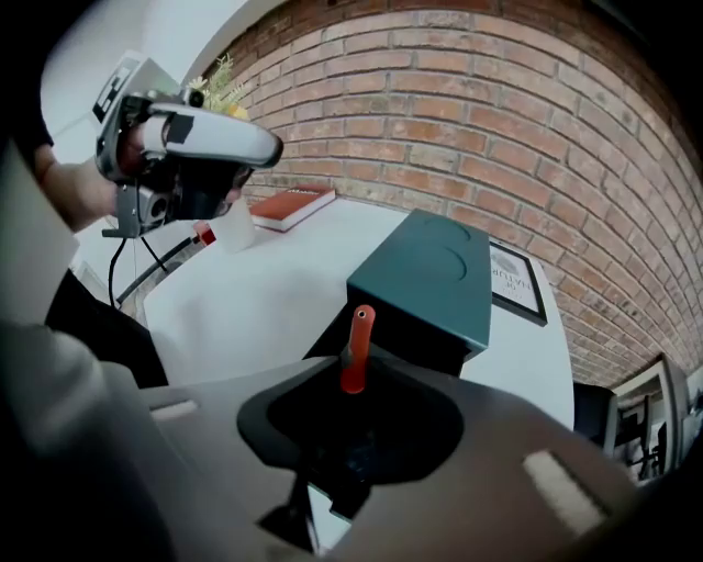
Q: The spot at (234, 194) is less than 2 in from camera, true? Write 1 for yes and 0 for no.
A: 0
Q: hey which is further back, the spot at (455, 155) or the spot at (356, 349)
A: spot at (455, 155)
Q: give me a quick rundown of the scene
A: A white table stands against a brick wall, with a dark green box, a red hardcover and a black-framed print on it. A person's hand holds a gripper-like device at the upper left, near some yellow flowers. An orange-red handle-like object shows between the dark gripper parts in the foreground.
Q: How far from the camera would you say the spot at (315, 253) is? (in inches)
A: 12.8
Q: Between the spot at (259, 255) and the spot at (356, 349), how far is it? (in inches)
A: 12.3
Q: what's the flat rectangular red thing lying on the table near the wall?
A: A red book
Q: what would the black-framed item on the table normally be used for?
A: It's for displaying a print or picture.
